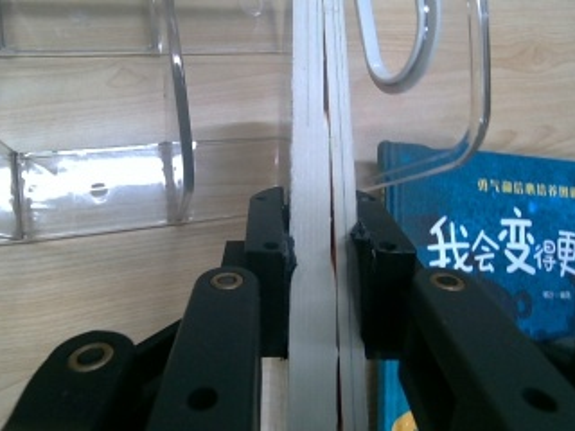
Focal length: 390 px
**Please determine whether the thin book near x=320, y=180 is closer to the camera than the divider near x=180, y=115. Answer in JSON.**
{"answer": true}

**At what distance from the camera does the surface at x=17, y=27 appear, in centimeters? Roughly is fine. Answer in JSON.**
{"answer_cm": 21}

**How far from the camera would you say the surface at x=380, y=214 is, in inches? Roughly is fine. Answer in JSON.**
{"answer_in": 4}

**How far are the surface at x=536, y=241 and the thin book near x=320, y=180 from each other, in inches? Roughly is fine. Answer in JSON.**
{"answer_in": 9}

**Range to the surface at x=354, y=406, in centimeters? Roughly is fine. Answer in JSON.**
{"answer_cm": 8}

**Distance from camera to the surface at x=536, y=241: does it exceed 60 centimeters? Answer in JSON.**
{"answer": false}

